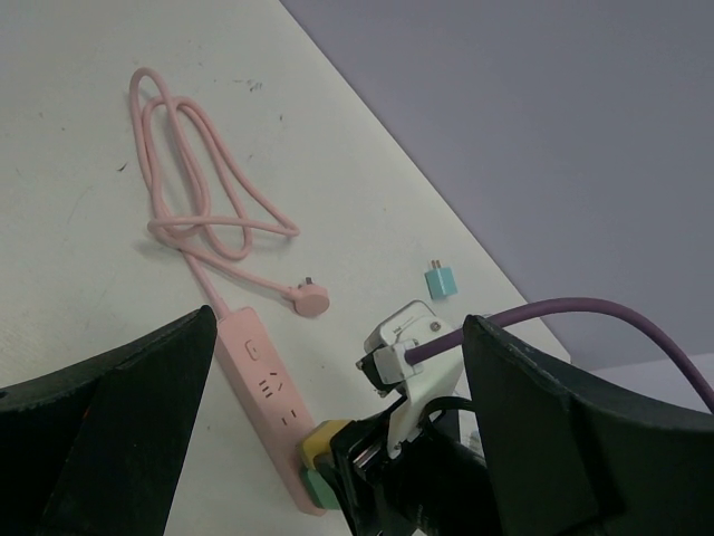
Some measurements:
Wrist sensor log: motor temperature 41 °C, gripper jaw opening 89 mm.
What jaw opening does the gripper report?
The gripper reports a jaw opening of 89 mm.

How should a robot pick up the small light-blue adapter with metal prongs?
Grip it by the sides of its body and keep clear of the metal prongs.

how far forward along the tool axis is the round pink plug at <309, 297> relative to the finger tips
about 190 mm

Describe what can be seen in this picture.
A pink power strip with a looped cord lies on a pale, marked tabletop near a small blue adapter, with dark gripper parts and a purple cable in the foreground.

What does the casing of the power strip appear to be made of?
Hard plastic

